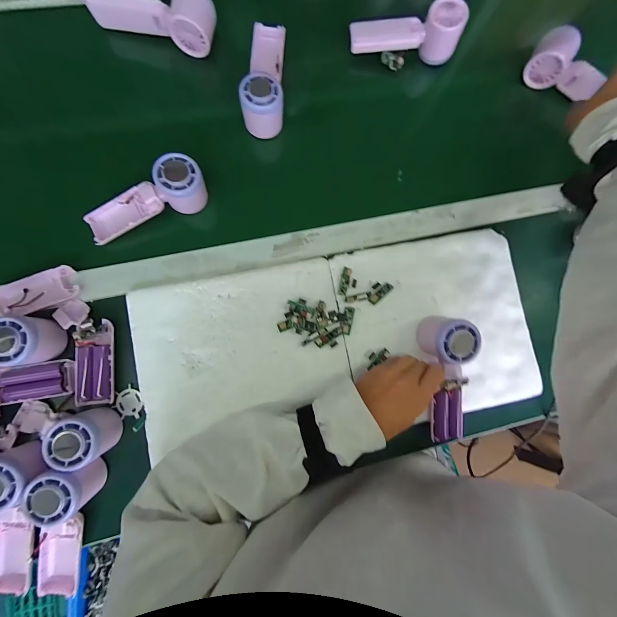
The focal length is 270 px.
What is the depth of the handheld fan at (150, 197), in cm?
37.3
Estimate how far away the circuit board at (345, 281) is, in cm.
38.1
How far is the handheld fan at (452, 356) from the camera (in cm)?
36.4
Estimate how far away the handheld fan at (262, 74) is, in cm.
38.8
